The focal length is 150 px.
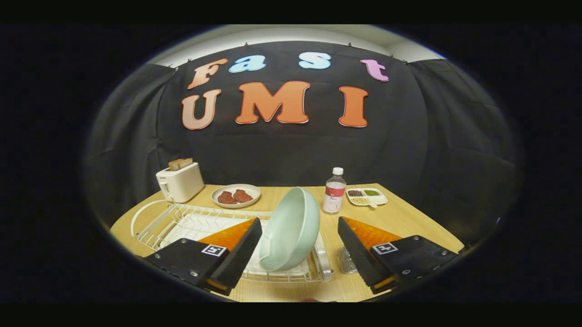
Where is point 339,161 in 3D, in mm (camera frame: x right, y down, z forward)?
(231, -44, 709)

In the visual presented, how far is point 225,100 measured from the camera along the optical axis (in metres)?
0.604

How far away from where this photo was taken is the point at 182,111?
23.81 inches

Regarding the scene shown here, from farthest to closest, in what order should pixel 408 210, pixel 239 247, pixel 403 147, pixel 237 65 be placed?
pixel 403 147
pixel 237 65
pixel 408 210
pixel 239 247

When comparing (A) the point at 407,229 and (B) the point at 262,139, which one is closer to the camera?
(A) the point at 407,229

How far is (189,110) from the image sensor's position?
1.991 feet

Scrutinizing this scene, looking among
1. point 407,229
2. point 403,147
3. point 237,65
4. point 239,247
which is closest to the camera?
point 239,247

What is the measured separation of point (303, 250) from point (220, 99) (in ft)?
2.551

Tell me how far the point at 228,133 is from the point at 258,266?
2.137ft

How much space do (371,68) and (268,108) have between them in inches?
25.10

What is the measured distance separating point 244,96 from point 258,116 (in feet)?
0.449

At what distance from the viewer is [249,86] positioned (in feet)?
1.921

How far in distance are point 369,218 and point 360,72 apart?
795 mm

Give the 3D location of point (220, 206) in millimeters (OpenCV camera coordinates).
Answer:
(-268, 155, 488)

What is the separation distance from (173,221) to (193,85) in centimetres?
79.4

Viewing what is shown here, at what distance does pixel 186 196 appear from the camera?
0.487m

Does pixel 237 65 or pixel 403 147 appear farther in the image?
pixel 403 147

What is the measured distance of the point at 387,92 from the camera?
59.1cm

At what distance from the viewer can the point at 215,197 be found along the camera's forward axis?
0.530 metres

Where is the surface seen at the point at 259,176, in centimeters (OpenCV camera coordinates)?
(-16.5, 3.8, 72.7)

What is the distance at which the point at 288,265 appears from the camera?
0.489ft

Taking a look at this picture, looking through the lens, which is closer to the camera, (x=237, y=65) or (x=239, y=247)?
(x=239, y=247)

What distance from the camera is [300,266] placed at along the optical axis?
0.782ft
